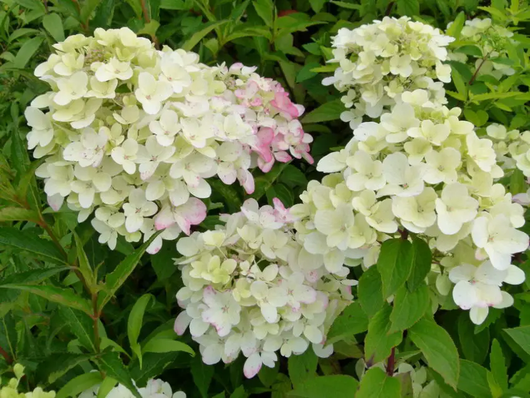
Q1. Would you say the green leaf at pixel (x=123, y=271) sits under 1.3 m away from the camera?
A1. yes

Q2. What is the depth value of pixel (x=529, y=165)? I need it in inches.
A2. approximately 26.9 in

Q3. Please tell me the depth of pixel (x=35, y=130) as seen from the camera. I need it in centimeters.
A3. approximately 64.1 cm

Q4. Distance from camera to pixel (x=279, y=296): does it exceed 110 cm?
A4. no

